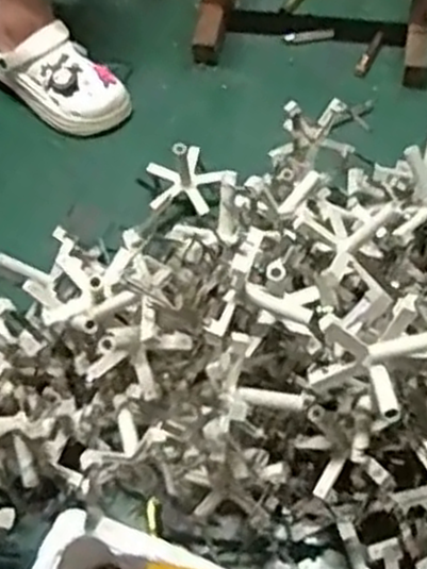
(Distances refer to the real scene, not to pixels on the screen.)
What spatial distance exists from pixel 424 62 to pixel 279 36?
0.750 ft

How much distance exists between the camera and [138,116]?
1.16m

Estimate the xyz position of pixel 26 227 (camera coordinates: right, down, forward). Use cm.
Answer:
(-24.6, -7.6, 108.7)

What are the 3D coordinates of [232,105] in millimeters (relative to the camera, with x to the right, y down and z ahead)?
(29, -258, 1173)

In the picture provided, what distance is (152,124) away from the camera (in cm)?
115.7

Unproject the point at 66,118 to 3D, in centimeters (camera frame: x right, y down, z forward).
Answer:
(-20.2, -23.0, 113.7)

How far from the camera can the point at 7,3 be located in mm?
1107

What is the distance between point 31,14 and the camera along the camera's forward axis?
1.12 m

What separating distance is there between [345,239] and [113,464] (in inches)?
11.81

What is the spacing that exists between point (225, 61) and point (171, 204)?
1.018ft

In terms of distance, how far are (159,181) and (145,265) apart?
12.03 inches

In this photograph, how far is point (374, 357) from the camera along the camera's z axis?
0.64 m

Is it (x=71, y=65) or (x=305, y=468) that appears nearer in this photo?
(x=305, y=468)

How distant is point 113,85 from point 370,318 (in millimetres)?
571

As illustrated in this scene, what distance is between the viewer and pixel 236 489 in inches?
29.33

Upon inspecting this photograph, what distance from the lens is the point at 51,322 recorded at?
2.685 ft

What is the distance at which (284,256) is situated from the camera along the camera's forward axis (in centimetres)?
77.5

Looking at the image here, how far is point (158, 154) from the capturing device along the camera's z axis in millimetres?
1126

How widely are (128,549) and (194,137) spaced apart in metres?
0.62
